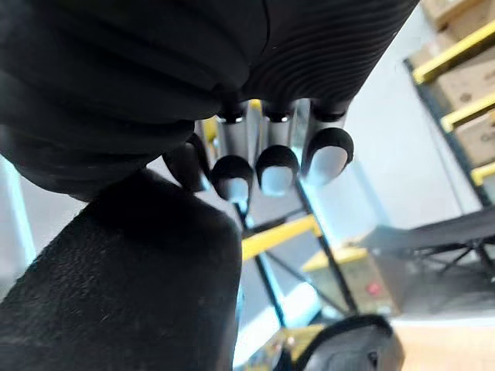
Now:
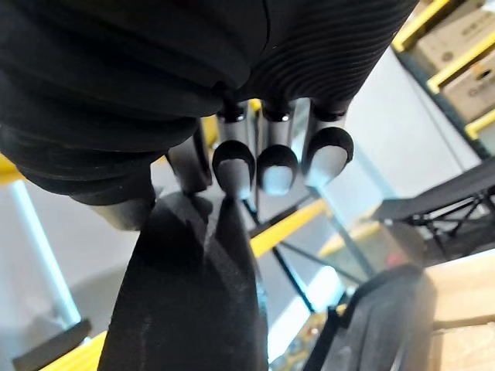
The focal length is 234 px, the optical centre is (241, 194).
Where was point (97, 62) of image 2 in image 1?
on the gripper
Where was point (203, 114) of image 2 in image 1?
on the gripper
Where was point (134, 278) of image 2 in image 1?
on the gripper
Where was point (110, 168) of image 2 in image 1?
on the gripper
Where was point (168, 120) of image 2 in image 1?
on the gripper
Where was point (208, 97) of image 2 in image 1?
on the gripper
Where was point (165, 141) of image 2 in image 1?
on the gripper
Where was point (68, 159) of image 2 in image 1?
on the gripper
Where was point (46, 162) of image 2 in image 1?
on the gripper
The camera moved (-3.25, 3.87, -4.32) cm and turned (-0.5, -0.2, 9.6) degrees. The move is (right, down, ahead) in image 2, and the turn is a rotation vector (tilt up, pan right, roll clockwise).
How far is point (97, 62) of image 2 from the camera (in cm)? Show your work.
In image 1: it moves with the camera, so can't triangulate
Depth by eye ≈ 4.5 cm
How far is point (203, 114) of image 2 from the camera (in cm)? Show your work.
In image 1: it moves with the camera, so can't triangulate
Depth by eye ≈ 6.8 cm
